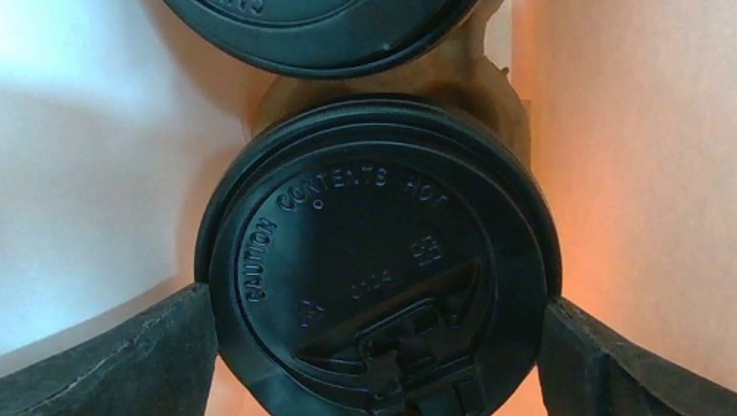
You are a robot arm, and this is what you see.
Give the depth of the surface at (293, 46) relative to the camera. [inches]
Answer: 5.0 inches
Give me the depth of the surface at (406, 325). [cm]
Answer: 13.8 centimetres
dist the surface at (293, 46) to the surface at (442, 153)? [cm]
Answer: 3.6 centimetres
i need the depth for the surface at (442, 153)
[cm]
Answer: 12.5 centimetres
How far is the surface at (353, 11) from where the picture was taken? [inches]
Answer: 4.8 inches
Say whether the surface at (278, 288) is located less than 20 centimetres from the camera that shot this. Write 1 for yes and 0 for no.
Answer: 1
